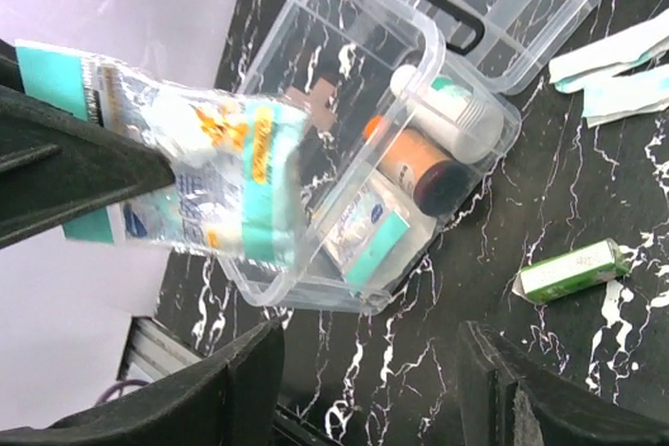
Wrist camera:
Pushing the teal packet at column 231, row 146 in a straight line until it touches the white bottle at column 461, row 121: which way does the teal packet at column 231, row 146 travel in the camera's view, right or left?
right

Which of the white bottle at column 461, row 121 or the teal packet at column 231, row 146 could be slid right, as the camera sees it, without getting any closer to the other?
the white bottle

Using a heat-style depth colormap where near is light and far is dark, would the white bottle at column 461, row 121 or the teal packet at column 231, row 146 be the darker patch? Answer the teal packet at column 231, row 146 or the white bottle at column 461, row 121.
the white bottle

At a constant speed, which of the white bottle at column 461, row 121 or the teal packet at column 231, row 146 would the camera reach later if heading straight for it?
the white bottle

